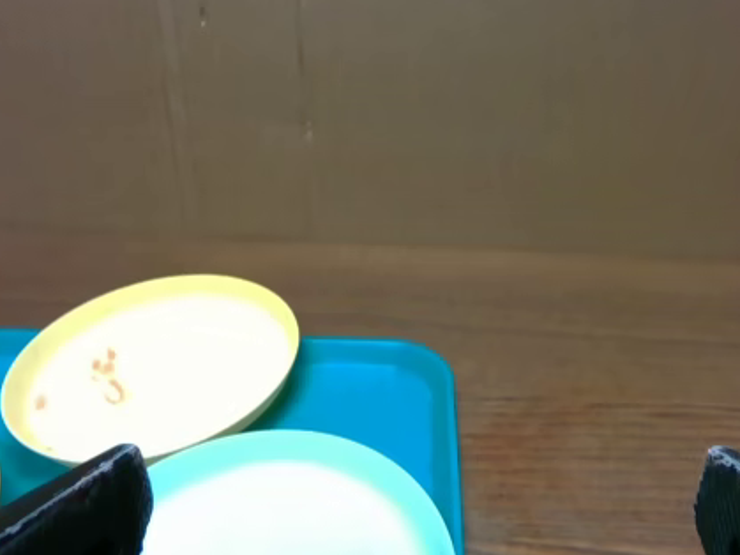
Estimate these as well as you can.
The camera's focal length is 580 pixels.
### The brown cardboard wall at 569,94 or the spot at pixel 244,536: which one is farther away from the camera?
The brown cardboard wall at 569,94.

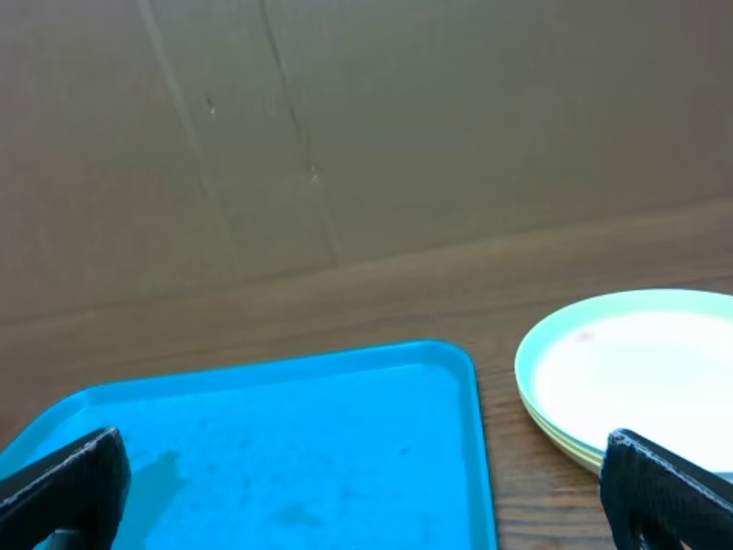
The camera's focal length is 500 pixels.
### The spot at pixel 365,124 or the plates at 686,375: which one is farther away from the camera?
The spot at pixel 365,124.

